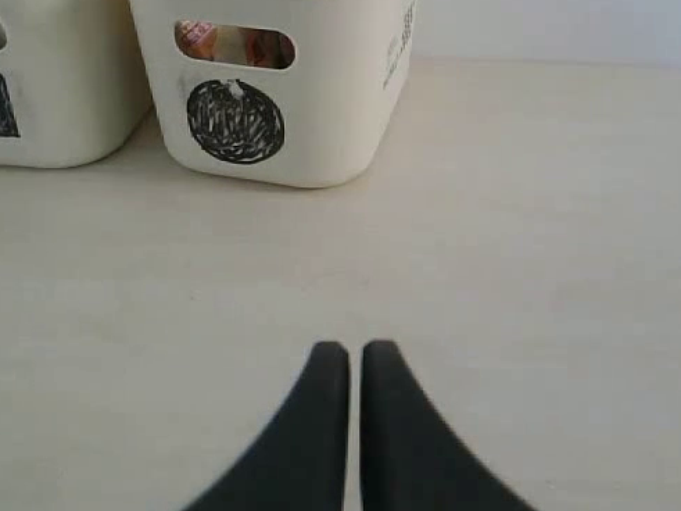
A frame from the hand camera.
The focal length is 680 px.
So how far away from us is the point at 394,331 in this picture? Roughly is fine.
37 cm
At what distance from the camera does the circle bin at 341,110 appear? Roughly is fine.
43 cm
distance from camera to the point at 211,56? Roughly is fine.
43 cm
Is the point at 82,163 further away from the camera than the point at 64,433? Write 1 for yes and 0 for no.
1
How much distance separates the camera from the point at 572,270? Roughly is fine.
41 cm
